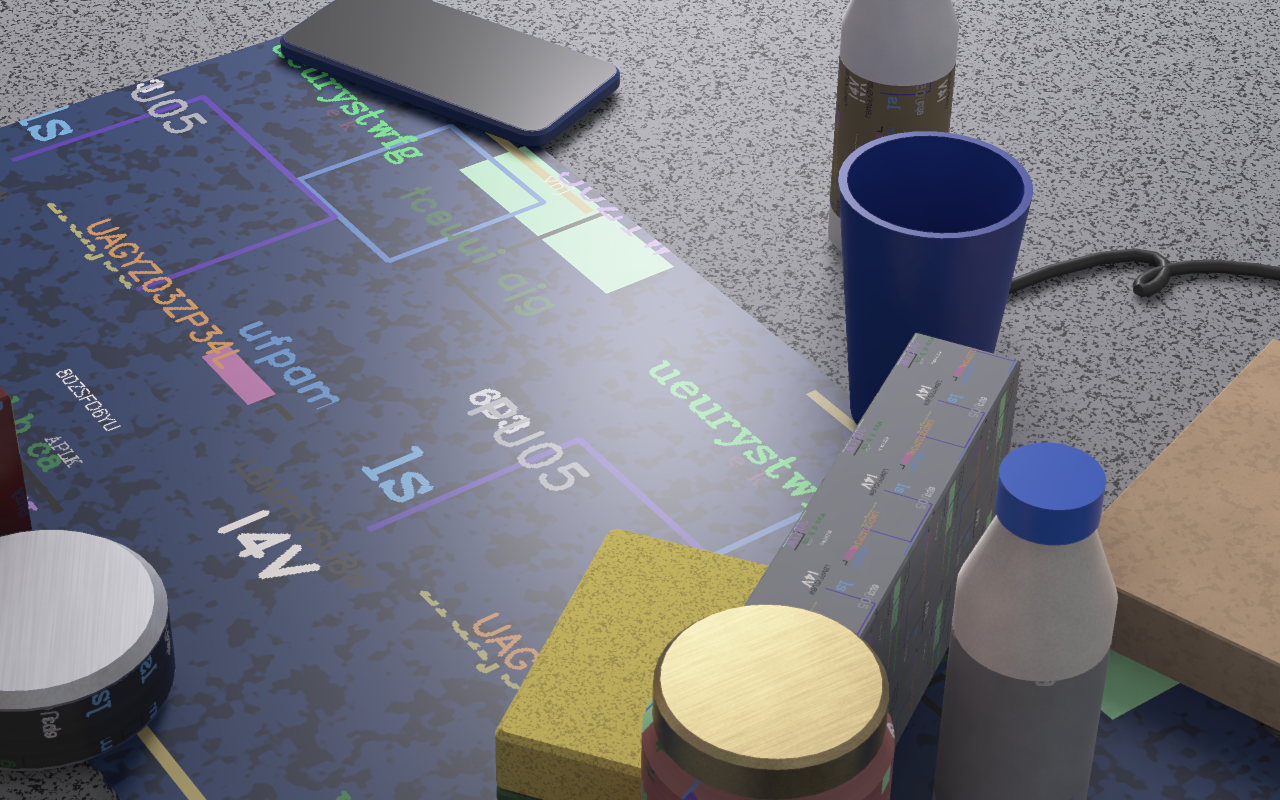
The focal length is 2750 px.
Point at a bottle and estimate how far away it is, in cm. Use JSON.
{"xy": [1030, 637], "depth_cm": 78.2}
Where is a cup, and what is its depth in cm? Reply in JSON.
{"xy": [925, 266], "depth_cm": 94.8}
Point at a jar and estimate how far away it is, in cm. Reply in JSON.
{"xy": [767, 711], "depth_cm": 72.3}
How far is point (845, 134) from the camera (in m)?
1.083
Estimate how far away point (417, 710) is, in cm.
89.9
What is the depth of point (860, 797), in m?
0.725
